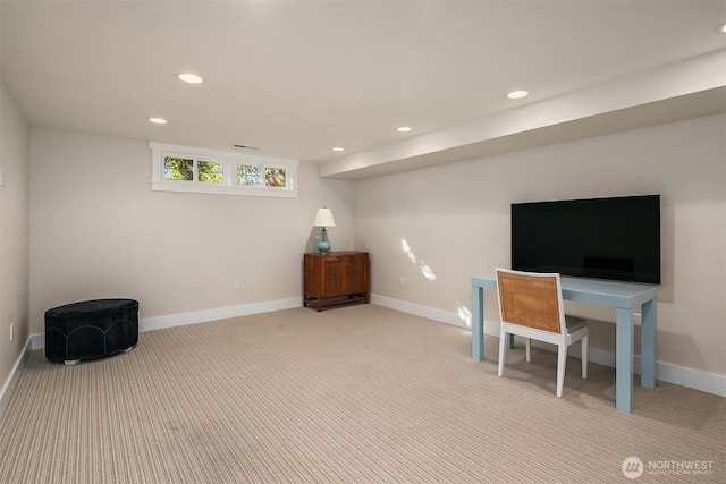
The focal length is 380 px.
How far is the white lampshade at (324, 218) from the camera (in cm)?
563.3
